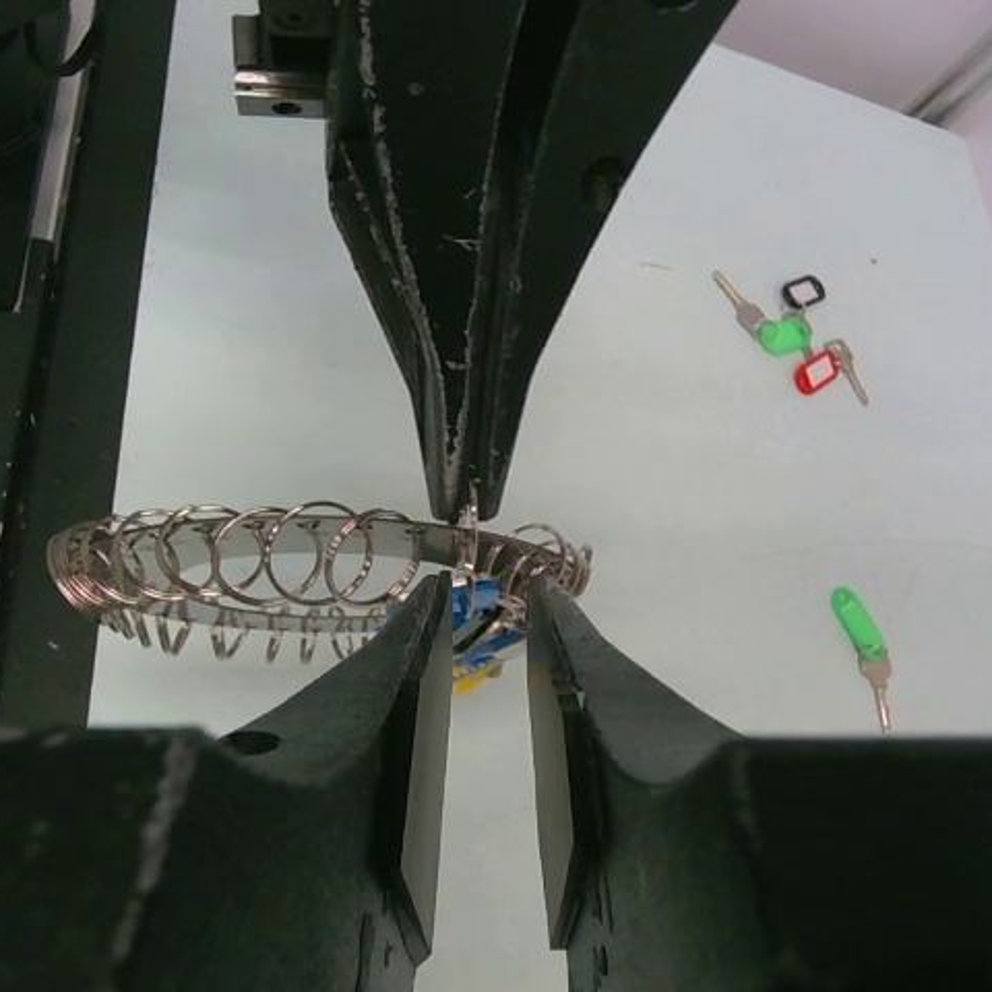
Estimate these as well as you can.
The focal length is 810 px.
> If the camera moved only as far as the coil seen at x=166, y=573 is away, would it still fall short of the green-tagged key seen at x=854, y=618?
Yes.
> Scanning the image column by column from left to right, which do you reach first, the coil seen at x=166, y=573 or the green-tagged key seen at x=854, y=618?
The coil.
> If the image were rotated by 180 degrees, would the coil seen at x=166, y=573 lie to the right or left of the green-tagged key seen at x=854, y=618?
Right.
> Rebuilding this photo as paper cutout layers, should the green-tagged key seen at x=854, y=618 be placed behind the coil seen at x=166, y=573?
Yes.
